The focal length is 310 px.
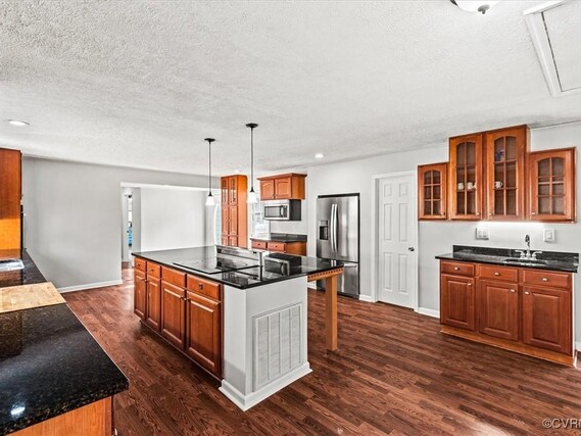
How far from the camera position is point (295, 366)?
2.72 m

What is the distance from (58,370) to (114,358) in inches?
92.1

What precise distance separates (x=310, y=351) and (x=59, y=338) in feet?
7.89

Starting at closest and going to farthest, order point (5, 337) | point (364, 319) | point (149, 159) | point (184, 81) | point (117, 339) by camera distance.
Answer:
point (5, 337) → point (184, 81) → point (117, 339) → point (364, 319) → point (149, 159)

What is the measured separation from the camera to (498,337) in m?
3.35

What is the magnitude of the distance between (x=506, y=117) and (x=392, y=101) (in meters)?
1.34

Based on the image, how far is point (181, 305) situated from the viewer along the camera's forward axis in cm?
300

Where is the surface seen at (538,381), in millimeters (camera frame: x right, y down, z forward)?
(2111, 1393, 2728)

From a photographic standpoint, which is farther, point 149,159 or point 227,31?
point 149,159

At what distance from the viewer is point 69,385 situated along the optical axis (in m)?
0.96

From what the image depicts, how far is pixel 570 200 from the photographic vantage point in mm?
3207

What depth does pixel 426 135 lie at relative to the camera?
3.71 metres

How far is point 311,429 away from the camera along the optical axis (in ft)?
6.82

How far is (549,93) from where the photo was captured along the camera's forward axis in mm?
2472

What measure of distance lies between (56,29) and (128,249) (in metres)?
8.32

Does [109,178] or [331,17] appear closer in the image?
[331,17]

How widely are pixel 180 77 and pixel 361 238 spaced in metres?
3.86

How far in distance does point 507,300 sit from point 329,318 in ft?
6.06

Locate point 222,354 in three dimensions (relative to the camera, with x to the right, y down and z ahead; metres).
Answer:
(-0.57, 1.12, 2.53)

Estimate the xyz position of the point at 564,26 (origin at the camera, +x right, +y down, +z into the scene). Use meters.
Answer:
(1.37, -0.96, 1.60)

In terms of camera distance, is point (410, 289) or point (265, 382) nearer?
point (265, 382)

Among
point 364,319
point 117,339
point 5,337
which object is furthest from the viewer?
point 364,319

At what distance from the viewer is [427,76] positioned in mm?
2122
